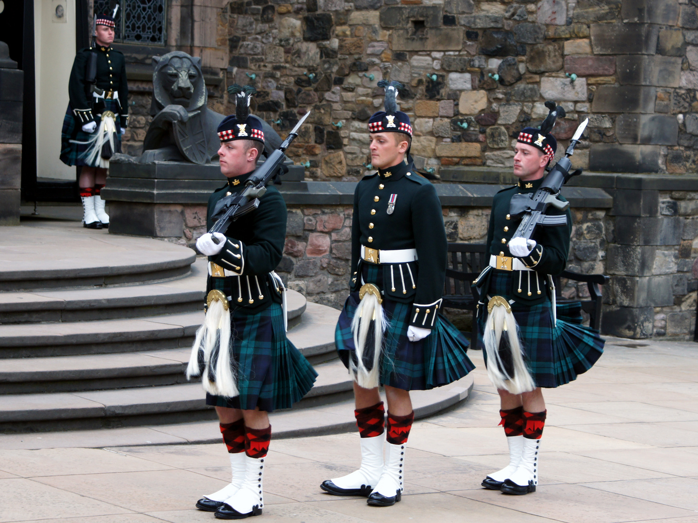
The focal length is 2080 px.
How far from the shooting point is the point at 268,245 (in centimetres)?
870

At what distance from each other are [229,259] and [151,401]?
11.5ft

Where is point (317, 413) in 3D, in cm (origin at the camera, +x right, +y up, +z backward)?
(-19, -94, -1286)

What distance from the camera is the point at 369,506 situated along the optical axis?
9102 millimetres

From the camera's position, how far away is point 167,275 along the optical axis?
16.0 metres

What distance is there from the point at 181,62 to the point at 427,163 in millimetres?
6269

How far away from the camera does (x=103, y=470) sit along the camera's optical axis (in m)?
9.72

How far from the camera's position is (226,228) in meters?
8.59

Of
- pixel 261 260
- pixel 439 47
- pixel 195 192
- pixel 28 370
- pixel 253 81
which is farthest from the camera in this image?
pixel 253 81

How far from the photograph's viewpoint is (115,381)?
39.8 feet

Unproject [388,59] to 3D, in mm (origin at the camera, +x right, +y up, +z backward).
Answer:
(479, 2455, -25266)

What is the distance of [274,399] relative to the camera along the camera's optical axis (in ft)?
28.5

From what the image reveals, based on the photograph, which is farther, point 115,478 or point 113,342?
point 113,342

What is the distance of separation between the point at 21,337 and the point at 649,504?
4.27 metres

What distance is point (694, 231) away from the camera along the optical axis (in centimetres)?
2388

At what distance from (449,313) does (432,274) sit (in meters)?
12.8

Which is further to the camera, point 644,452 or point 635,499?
point 644,452

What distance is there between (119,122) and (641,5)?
577cm

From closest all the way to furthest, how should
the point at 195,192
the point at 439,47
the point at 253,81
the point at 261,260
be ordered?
the point at 261,260 → the point at 195,192 → the point at 439,47 → the point at 253,81

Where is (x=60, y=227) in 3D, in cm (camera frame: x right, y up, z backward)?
(-286, 34, -2067)

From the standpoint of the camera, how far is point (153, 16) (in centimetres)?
2920

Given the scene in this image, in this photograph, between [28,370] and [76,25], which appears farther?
[76,25]

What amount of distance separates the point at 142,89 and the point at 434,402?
15196 mm
